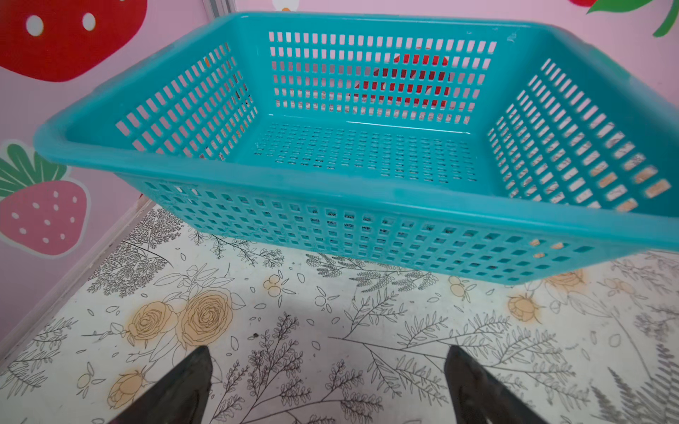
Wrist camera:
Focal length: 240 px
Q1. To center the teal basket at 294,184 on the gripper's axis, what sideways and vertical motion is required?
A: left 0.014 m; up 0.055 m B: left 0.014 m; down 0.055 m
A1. A

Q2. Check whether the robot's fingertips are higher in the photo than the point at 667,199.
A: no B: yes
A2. A

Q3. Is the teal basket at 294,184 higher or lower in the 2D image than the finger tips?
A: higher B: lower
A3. A

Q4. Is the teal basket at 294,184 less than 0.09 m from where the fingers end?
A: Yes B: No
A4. A

